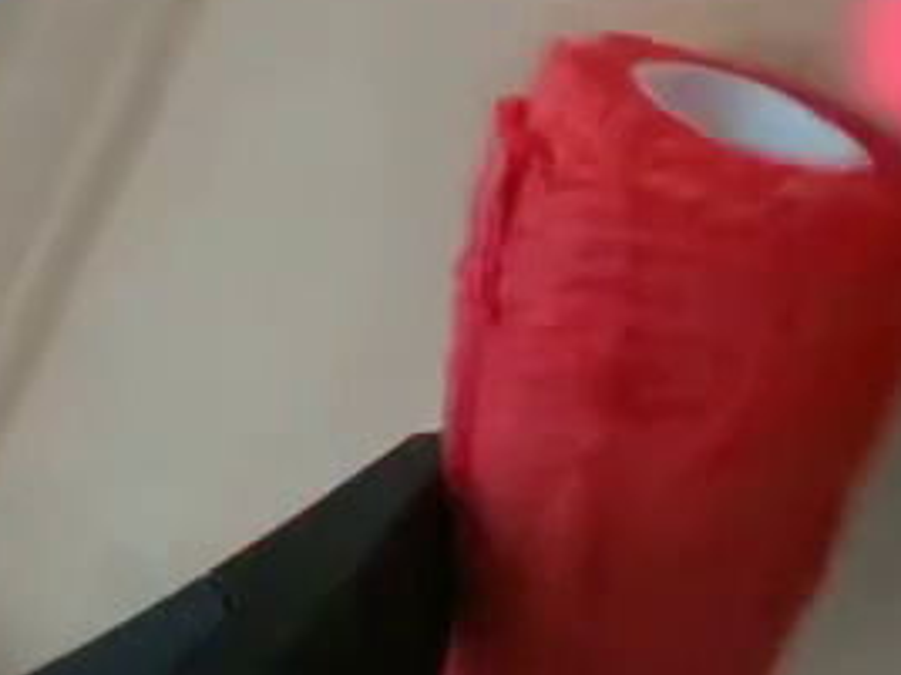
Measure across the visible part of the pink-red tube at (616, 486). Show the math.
Physical size ≈ 3.5 cm
Edge pixels: (445, 444), (830, 540)
Size in the image = sqrt((830 - 445)^2 + (540 - 444)^2) = 397 px
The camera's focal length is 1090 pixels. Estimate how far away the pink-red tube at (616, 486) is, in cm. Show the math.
Distance = focal length * physical size / size in the image = 1090 * 3.5 / 397 = 9.6 cm
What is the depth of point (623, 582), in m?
0.094
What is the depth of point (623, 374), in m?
0.088
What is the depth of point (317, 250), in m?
0.128
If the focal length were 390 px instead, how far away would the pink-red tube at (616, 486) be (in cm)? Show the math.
Distance = focal length * physical size / size in the image = 390 * 3.5 / 397 = 3.4 cm
